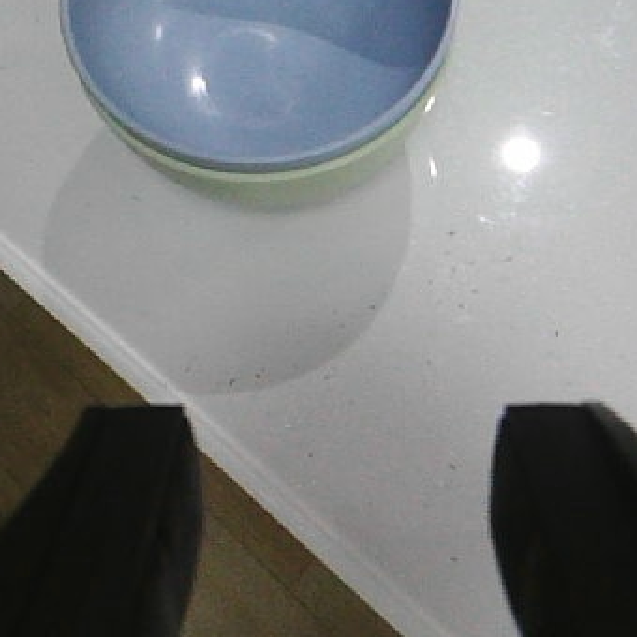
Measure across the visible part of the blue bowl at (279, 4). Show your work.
Real span ≈ 13.0 cm
Edges: (62, 4), (454, 4)
Span in the image = 454 - 62 = 392 px
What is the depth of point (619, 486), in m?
0.094
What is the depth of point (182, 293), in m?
0.338
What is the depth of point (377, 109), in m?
0.343
